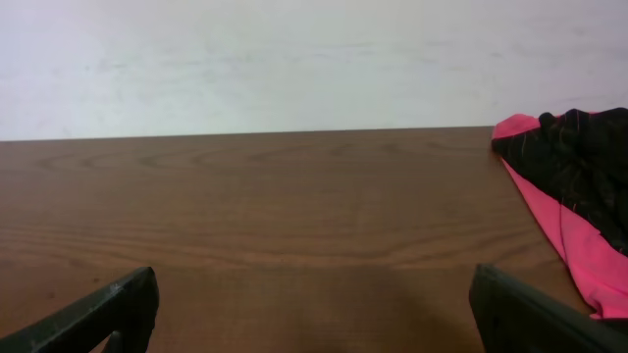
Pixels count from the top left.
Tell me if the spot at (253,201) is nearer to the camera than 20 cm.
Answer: no
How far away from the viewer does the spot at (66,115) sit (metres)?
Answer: Around 0.626 m.
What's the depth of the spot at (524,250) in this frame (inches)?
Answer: I'd say 12.8 in.
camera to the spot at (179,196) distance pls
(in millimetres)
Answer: Approximately 448 mm.
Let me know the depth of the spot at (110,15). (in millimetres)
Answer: I'd say 523 mm.
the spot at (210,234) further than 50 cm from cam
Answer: no
